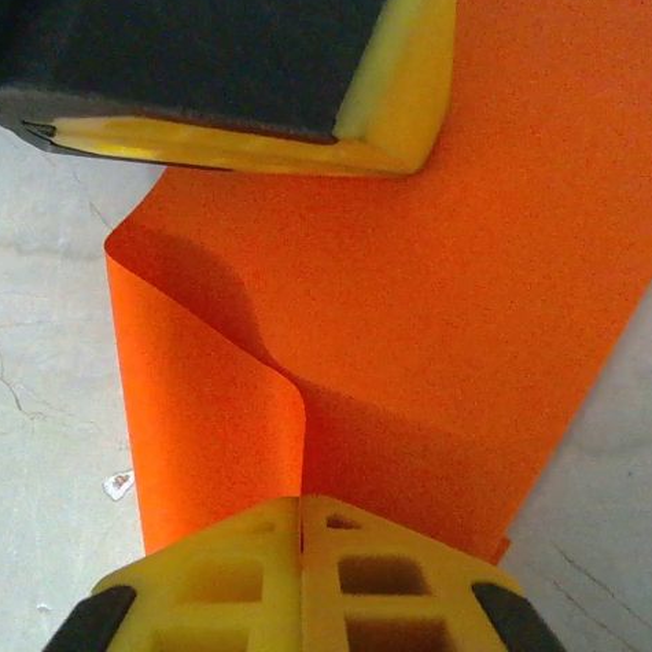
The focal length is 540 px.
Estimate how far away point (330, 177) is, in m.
0.105
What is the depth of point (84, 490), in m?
0.123
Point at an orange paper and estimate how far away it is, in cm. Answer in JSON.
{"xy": [441, 309], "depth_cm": 9.2}
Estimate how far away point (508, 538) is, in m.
0.085
